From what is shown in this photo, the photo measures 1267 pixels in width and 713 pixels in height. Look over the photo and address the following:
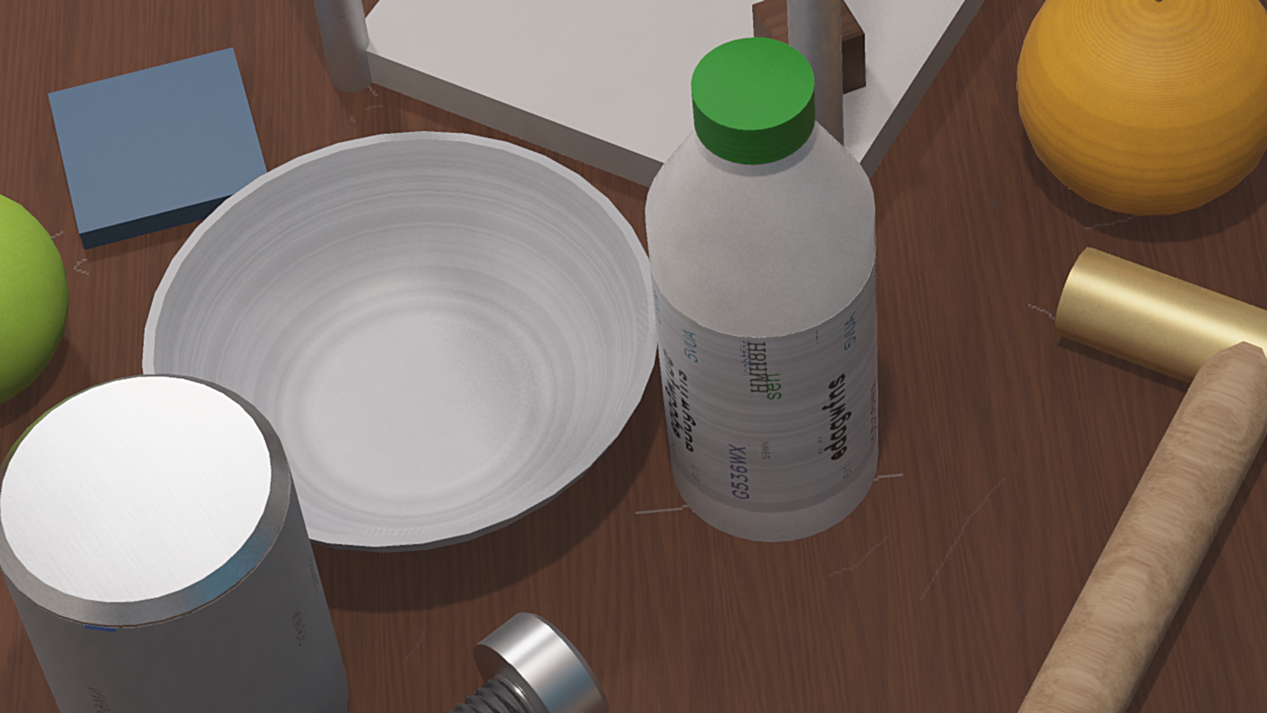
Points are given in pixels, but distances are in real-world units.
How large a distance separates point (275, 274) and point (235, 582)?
18.6cm

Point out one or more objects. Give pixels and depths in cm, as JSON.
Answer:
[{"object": "tile", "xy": [156, 147], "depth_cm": 97.3}, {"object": "bowl", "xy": [417, 330], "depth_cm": 92.9}]

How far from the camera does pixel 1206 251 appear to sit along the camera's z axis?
0.931m

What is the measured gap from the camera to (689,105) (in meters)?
0.959

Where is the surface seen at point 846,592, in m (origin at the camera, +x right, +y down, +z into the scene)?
(0.058, 0.064, 0.870)

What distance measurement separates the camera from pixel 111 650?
76.2 centimetres

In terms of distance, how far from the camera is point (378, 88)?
3.254 ft

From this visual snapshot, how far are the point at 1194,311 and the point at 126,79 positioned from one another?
0.339 metres

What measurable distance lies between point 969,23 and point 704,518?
20.1cm

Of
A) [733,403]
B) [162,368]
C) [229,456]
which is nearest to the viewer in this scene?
[229,456]

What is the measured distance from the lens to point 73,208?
0.961 metres

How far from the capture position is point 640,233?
95.0cm

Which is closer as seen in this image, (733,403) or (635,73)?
(733,403)

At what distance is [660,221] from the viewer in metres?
0.803

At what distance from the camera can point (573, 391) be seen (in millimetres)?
906

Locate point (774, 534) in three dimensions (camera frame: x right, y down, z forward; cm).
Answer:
(3.9, 4.9, 87.8)

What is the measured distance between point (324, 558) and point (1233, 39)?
0.293m

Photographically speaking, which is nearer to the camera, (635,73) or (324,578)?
(324,578)
